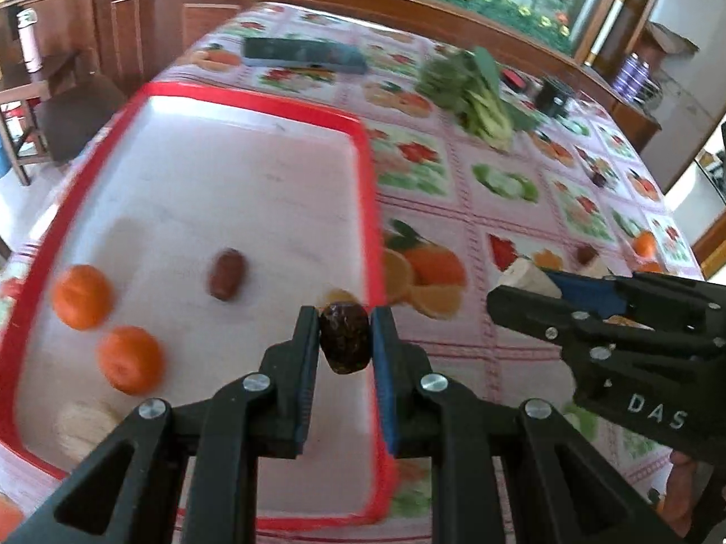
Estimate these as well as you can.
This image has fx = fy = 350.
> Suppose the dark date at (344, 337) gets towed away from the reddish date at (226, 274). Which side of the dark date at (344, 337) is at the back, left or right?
Left.
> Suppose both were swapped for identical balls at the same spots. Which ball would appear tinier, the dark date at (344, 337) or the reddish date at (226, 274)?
The reddish date.
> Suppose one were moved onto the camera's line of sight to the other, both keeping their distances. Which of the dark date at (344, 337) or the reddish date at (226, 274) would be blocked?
The reddish date.
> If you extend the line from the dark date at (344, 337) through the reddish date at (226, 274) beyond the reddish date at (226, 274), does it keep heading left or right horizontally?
Left.
